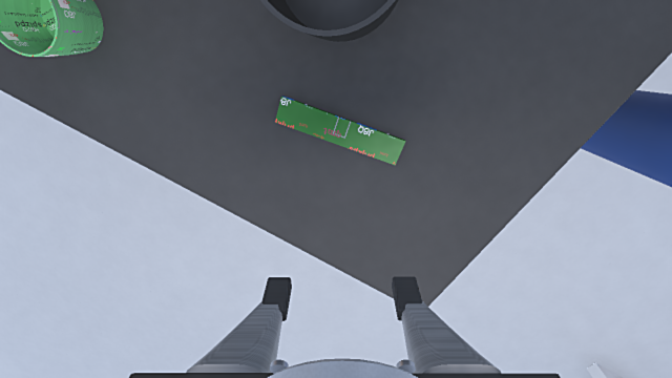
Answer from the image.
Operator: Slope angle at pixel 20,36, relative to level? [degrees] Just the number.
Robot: 86
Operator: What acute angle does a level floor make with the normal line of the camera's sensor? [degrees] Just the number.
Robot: 66
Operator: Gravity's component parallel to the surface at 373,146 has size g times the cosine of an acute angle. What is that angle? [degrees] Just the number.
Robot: 90
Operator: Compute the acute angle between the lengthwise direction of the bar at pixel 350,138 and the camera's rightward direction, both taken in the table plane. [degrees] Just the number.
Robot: 19
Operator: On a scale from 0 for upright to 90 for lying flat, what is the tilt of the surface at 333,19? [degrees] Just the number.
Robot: 90
